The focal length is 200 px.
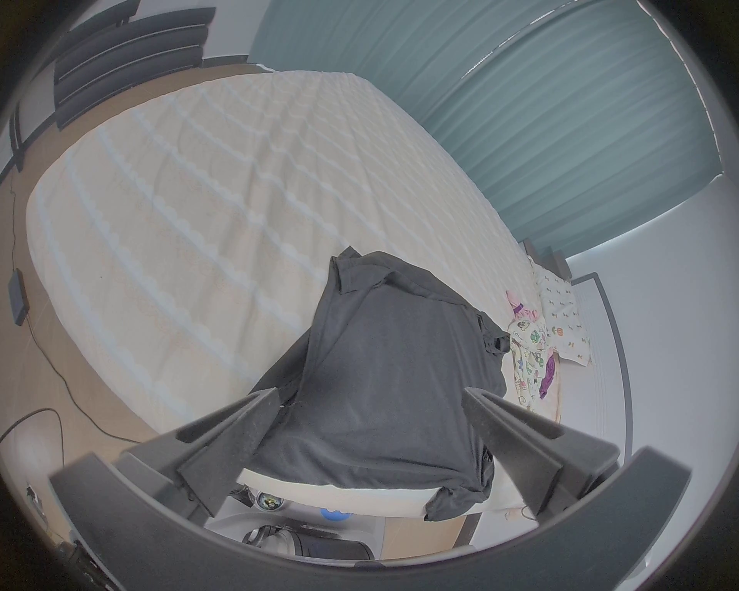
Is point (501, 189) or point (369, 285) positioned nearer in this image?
point (369, 285)

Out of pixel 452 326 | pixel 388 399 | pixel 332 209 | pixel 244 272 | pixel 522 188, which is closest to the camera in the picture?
pixel 244 272

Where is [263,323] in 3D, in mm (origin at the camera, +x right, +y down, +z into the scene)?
(-120, 32, 212)

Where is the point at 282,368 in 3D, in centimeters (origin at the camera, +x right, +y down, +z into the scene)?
(-9.4, 8.0, 20.2)

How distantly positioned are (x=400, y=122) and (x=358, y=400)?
103.3 cm

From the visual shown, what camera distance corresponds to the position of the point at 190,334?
0.536 feet

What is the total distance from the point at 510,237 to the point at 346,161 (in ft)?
3.702

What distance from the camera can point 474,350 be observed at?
424 millimetres

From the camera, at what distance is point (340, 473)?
0.191 m

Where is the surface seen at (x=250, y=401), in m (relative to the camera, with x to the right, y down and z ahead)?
(-0.052, 0.047, 0.073)

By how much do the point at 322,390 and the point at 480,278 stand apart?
1.835 feet

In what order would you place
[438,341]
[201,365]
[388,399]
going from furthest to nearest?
[438,341] → [388,399] → [201,365]

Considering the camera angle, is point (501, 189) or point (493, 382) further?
point (501, 189)

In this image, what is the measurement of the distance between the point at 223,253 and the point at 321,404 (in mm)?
214

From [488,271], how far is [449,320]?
36.6 cm

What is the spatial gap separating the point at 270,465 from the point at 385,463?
0.151 meters

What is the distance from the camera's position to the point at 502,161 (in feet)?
3.545

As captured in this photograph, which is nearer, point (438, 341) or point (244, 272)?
point (244, 272)

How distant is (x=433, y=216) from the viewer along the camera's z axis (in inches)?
20.51

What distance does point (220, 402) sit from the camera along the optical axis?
0.160 m

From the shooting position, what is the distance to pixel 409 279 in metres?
0.343

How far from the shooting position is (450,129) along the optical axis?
1.071 meters

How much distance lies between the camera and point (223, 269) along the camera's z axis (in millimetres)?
200
